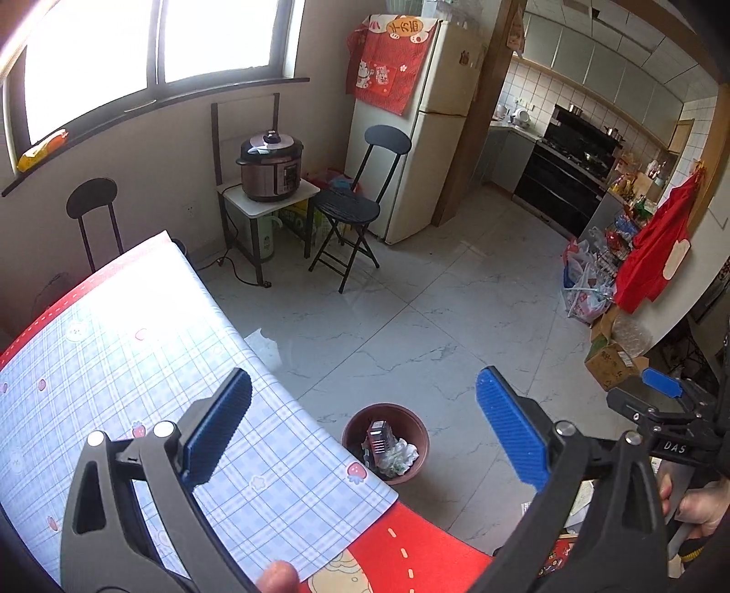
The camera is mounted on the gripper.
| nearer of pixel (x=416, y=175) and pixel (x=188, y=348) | Pixel (x=188, y=348) |
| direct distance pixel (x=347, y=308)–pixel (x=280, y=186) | 25.9 in |
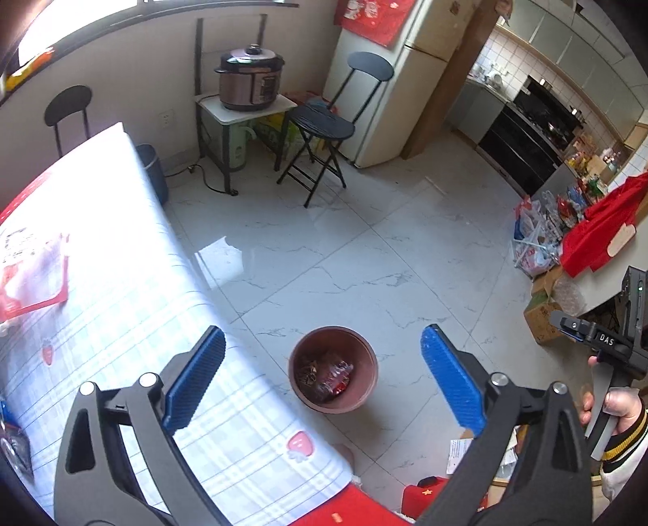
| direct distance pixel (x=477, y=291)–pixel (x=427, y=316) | 17.8 in |
